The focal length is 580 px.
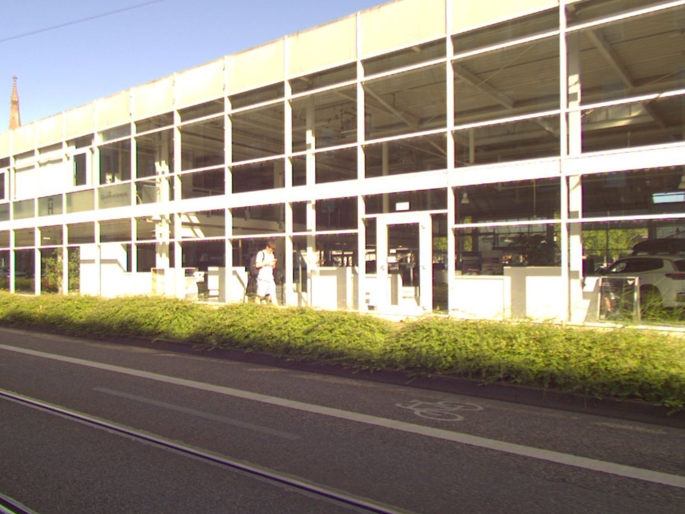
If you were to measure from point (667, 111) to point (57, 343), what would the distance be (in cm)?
2105

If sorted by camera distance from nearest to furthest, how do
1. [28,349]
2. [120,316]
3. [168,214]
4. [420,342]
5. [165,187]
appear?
[420,342]
[28,349]
[120,316]
[168,214]
[165,187]

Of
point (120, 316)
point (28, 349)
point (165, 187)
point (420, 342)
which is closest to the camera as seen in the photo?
point (420, 342)

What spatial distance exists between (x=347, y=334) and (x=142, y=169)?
15.5m

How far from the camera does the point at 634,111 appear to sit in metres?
22.2

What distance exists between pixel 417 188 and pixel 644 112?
13055 mm

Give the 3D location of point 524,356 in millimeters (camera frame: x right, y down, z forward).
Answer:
(2029, 1101, 7001)

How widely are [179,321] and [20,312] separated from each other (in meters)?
5.40

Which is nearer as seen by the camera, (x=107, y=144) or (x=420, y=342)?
(x=420, y=342)

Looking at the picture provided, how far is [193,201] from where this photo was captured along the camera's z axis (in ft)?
55.2

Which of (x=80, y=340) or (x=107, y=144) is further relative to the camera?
(x=107, y=144)

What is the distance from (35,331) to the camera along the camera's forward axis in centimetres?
1236

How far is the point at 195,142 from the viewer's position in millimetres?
20844

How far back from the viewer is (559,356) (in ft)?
22.4

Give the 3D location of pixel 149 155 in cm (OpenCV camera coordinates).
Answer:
(-742, -379, 2160)

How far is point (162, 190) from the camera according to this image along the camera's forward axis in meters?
19.2

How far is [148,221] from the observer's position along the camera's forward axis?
19.0 m

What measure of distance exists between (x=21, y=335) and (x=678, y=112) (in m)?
22.2

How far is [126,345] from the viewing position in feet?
34.4

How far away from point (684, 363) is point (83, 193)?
1899 centimetres

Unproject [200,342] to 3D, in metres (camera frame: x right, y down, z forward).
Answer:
(-2.43, 1.42, 9.70)

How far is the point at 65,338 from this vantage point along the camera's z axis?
11.4 metres

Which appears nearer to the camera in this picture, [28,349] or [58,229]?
[28,349]
